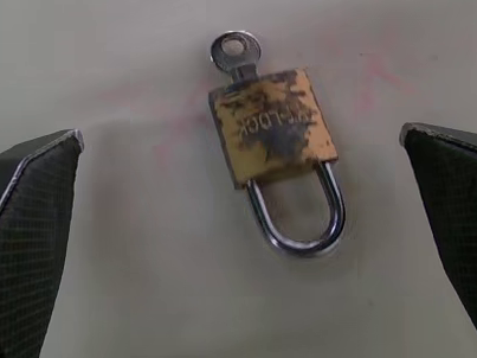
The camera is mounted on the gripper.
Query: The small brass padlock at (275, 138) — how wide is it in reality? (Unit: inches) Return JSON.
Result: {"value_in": 0.9}
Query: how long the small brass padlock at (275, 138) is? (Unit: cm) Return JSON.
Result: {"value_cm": 5.8}
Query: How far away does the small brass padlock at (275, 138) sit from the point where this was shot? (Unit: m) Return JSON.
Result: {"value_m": 0.101}
